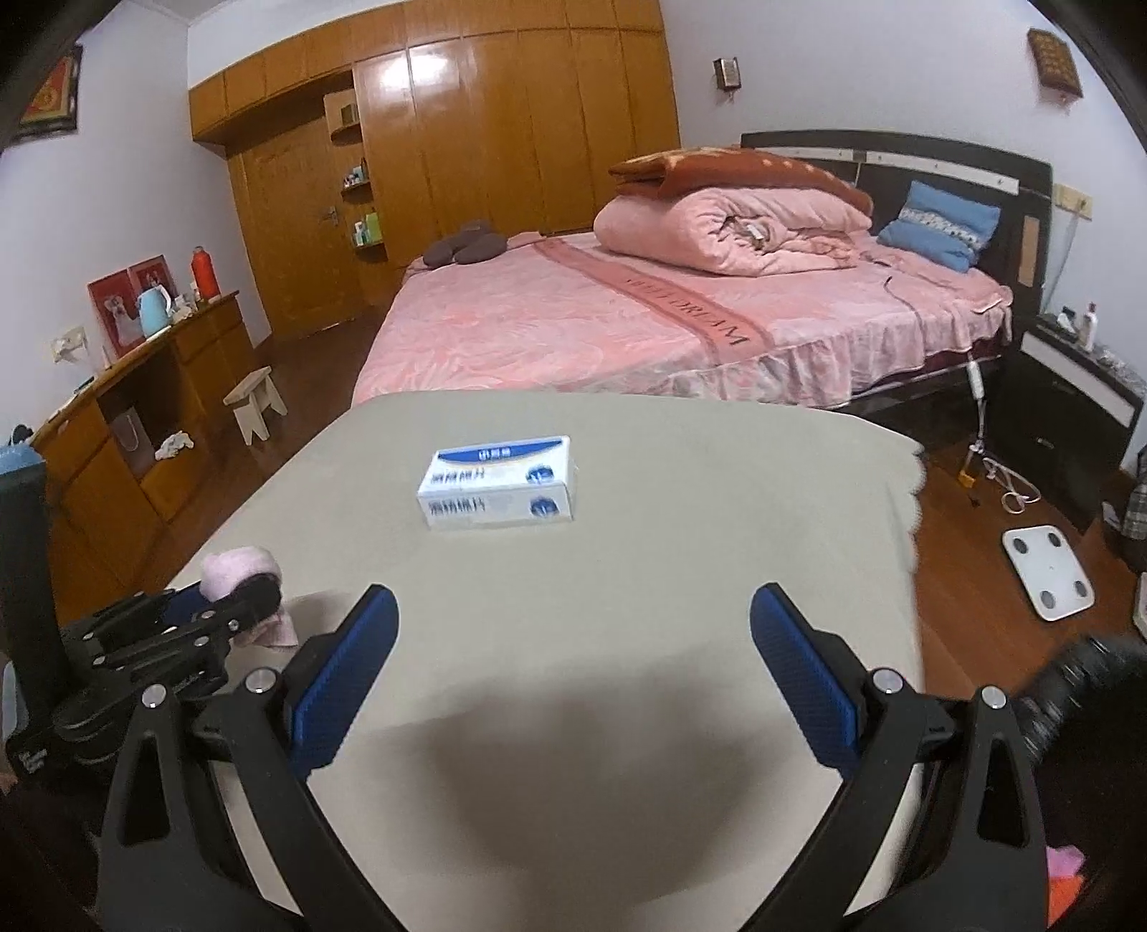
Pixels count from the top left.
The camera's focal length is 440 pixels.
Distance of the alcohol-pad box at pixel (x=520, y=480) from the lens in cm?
27.7

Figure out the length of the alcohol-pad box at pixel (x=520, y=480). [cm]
10.6

